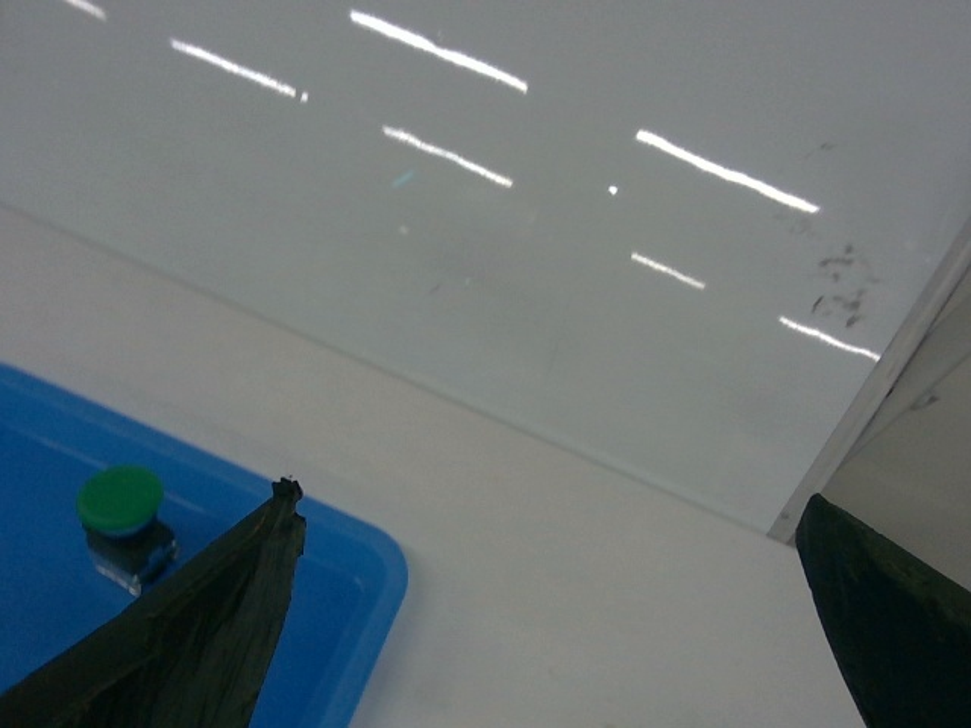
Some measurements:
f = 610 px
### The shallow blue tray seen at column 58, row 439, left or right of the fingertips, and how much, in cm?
Maybe 28.9 cm left.

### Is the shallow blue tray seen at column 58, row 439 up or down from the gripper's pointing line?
Move the gripper down.

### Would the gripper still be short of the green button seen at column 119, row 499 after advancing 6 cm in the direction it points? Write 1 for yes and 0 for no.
1

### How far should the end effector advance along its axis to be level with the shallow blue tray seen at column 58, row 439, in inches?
Around 9.0 in forward.

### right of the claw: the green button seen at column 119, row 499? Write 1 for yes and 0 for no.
0

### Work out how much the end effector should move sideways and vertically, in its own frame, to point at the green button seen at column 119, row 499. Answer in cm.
It's 19.6 cm left and 13.1 cm down.

